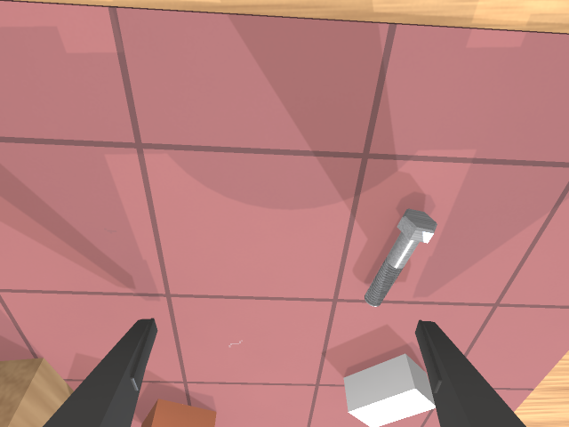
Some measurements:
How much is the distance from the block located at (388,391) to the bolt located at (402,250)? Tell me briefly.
Close to 7.2cm.
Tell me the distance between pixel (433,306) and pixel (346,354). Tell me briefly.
4.1cm
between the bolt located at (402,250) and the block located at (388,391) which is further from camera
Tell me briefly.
The block, by depth.
